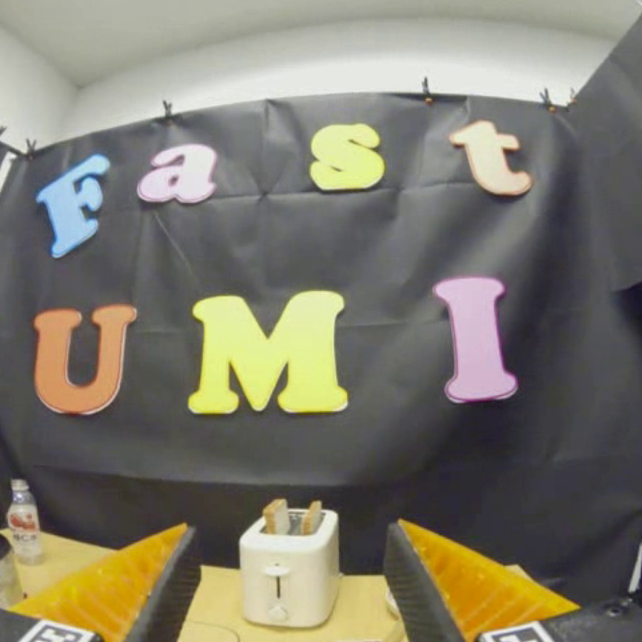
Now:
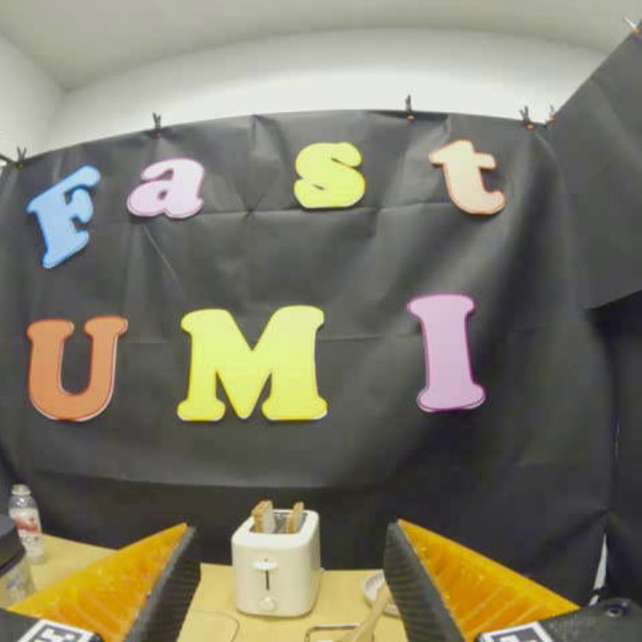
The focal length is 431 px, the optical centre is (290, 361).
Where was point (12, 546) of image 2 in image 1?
[2, 544]
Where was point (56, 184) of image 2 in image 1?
[66, 174]
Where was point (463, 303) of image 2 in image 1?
[492, 286]
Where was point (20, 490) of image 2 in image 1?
[18, 485]
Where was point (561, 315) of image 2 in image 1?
[593, 299]
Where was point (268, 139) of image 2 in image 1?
[282, 122]
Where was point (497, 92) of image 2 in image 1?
[515, 77]
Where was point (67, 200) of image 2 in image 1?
[76, 189]
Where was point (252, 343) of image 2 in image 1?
[268, 331]
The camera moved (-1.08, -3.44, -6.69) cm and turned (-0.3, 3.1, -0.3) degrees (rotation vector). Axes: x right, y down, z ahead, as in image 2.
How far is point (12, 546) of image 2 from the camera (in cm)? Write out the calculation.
Same point in image 1: (2, 544)
Lens distortion: too large to triangulate
Depth by eye ~ 41.3 cm
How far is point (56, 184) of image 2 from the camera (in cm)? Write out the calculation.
Same point in image 1: (66, 174)
Lens distortion: too large to triangulate
Depth by eye ~ 112.1 cm
